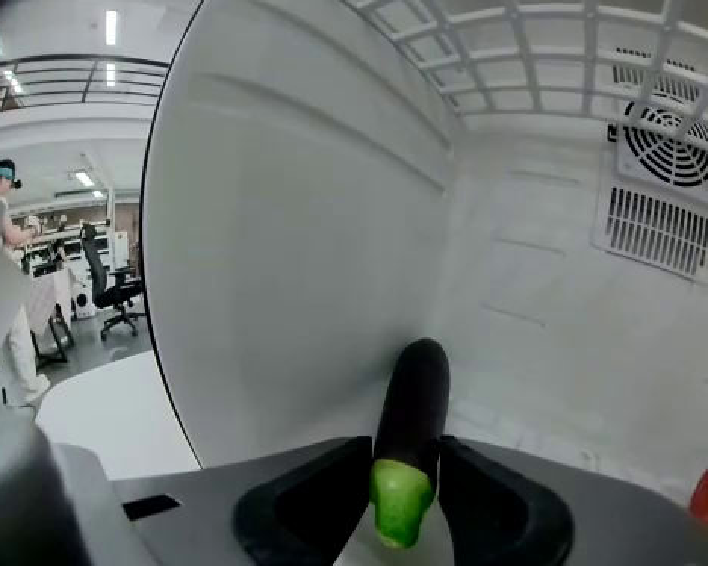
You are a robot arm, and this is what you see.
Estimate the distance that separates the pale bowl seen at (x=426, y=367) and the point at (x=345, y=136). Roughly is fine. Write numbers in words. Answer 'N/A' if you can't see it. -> N/A
Would you say the point at (x=499, y=170) is behind the point at (x=211, y=218), depth-wise, from the camera's view? Write 1 for yes and 0 for no. -> 1
